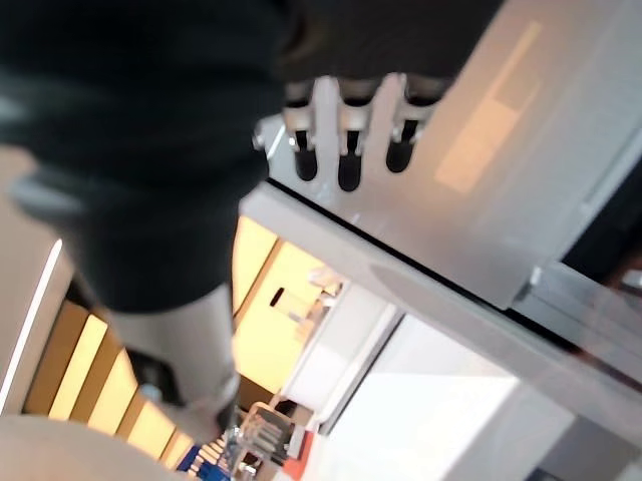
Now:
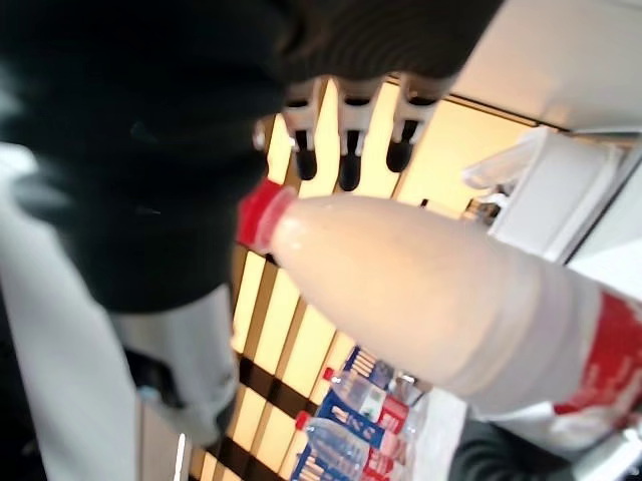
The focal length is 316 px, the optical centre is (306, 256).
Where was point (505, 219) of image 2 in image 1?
[322, 333]
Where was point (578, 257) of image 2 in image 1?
[372, 372]
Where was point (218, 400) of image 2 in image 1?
on the gripper
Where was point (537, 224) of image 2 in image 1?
[345, 341]
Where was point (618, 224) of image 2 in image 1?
[393, 354]
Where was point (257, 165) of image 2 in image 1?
on the gripper
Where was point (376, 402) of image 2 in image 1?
out of view
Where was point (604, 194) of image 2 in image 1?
[389, 324]
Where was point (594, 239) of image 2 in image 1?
[381, 361]
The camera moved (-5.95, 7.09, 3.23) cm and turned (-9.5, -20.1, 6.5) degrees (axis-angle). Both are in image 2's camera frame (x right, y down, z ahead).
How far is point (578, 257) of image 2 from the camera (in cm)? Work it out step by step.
In image 1: (372, 372)
Lens distortion: small
With the camera's turn undone = (372, 372) rotated by (9.5, 20.1, -6.5) degrees = (508, 313)
Shift in x = 508 - 578 = -70 px
Pixels from centre = 508 - 306 = 202 px
Depth = (focal length · move right - pixels from centre · move ahead) / shift = (316 · (-5.95) - 202 · 3.23) / (-70) = (-1880.2 - 652.46) / (-70) = -2532.66 / (-70) = 36.2 cm
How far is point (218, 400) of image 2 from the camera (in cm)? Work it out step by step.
In image 1: it moves with the camera, so can't triangulate
Depth by eye ≈ 8.4 cm
